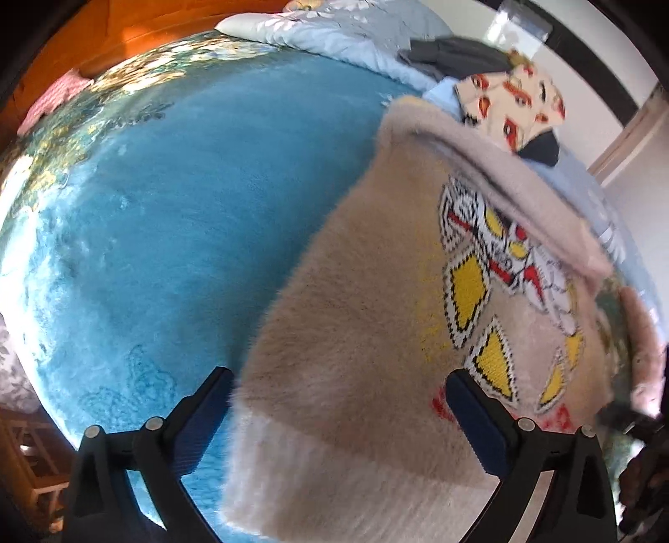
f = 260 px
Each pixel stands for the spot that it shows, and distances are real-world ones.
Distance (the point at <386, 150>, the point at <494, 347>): 17 cm
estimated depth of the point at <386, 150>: 18 cm
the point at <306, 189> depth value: 17 cm
